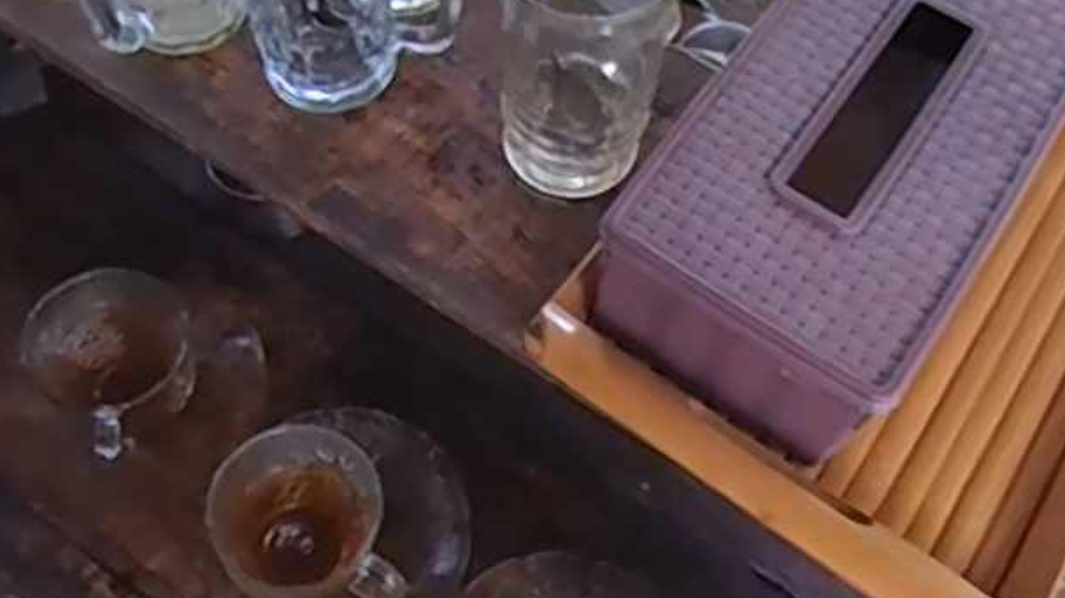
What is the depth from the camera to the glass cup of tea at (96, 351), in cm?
57.7
